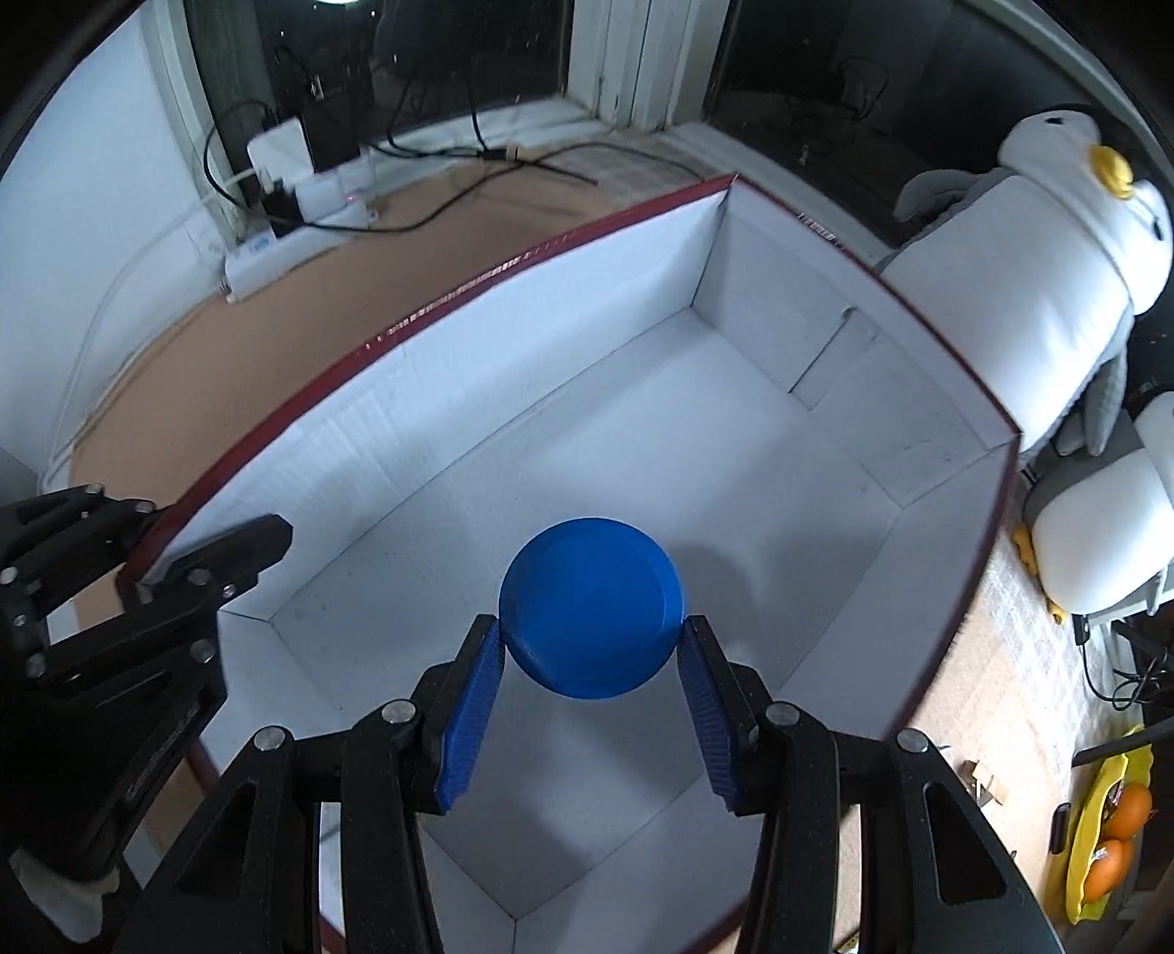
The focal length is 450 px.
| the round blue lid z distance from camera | 11.2 cm |
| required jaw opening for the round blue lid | 4.7 cm |
